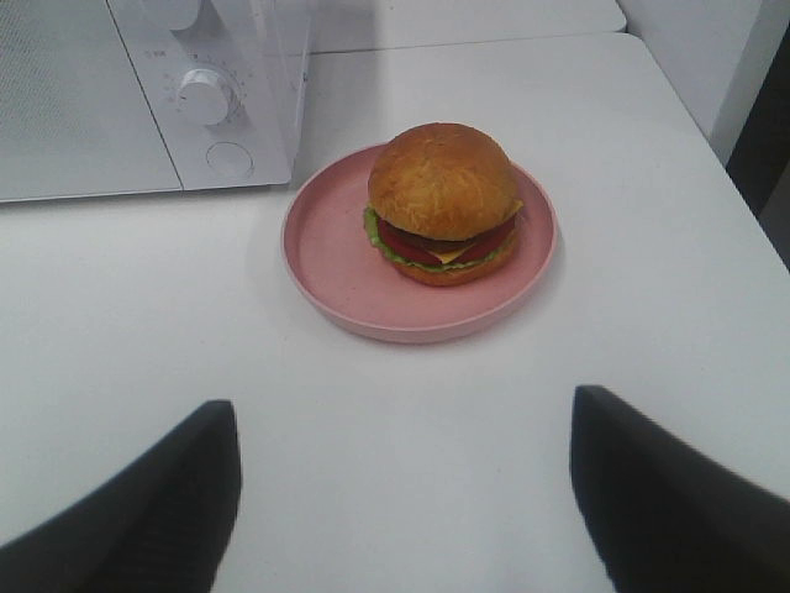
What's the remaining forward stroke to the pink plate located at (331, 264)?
About 13.5 inches along the axis.

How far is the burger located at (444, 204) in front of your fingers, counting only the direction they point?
The burger located at (444, 204): 11.1 inches.

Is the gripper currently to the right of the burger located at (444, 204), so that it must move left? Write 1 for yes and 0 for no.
0

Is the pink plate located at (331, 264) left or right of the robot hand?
I'd say left.

